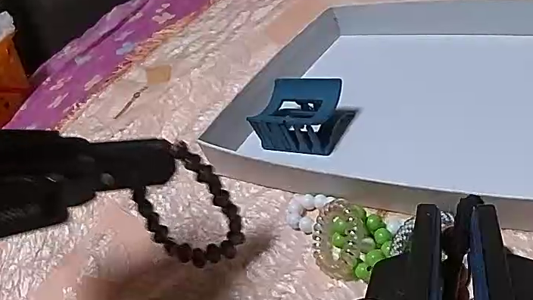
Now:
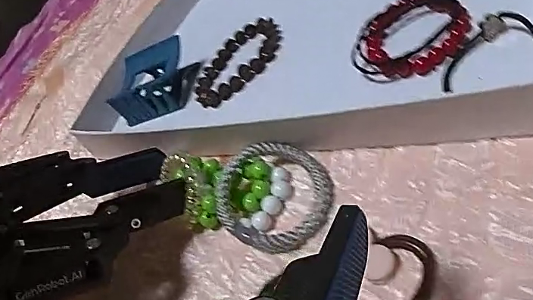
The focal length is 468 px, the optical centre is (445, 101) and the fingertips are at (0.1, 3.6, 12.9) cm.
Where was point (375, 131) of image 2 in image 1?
out of view
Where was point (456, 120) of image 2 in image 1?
out of view
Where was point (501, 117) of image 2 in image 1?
out of view
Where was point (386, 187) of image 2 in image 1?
out of view
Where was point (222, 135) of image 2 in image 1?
[383, 191]
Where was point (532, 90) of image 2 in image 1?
out of view
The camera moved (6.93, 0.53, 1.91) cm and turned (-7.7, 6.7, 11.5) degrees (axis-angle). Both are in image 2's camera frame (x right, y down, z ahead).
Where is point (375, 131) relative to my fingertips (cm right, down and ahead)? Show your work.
Match in image 1: out of view, so can't triangulate
Depth ~ 21.1 cm
Right of the camera = (x - centre x) * depth / focal length = (375 - 445) * 21.1 / 468 = -3.2 cm
Down from the camera = (y - centre y) * depth / focal length = (131 - 101) * 21.1 / 468 = 1.4 cm
From the fingertips = (right, down, depth) - fingertips = (-3.2, 1.4, 21.1) - (0.1, 3.6, 12.9) = (-3.3, -2.2, 8.2) cm
Between the fingers? no
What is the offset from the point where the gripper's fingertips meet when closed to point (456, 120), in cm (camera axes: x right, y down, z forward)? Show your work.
Match in image 1: out of view, so can't triangulate
Depth ~ 19.9 cm
Right of the camera = (x - centre x) * depth / focal length = (456 - 445) * 19.9 / 468 = 0.5 cm
Down from the camera = (y - centre y) * depth / focal length = (120 - 101) * 19.9 / 468 = 0.8 cm
From the fingertips = (right, down, depth) - fingertips = (0.5, 0.8, 19.9) - (0.1, 3.6, 12.9) = (0.4, -2.8, 7.0) cm
Between the fingers? no
